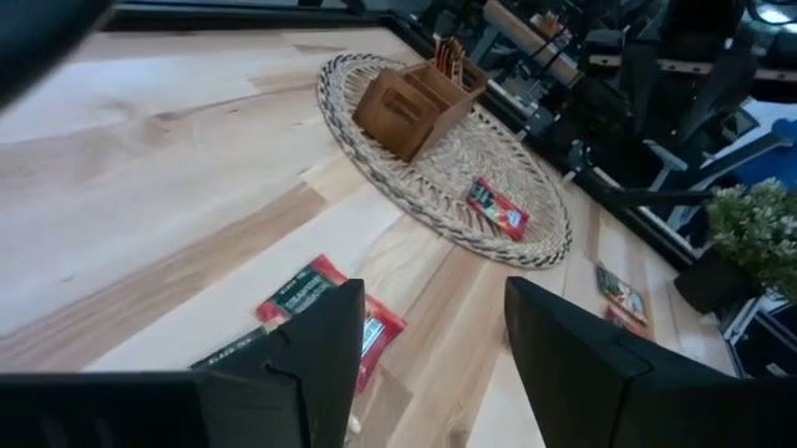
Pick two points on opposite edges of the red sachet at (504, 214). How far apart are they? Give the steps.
Actual span ≈ 7.6 cm
Edge pixels: (472, 188), (524, 230)
Span in the image = √((524 - 472)² + (230 - 188)²) = 67 px
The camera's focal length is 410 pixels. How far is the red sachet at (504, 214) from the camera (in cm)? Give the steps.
Depth = focal length · actual span / span in the image = 410 · 7.6 / 67 = 46.5 cm
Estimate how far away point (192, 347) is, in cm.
20.0
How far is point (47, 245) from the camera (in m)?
0.196
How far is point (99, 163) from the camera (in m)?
0.240
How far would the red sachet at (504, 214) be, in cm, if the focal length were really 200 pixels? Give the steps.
Depth = focal length · actual span / span in the image = 200 · 7.6 / 67 = 22.7 cm
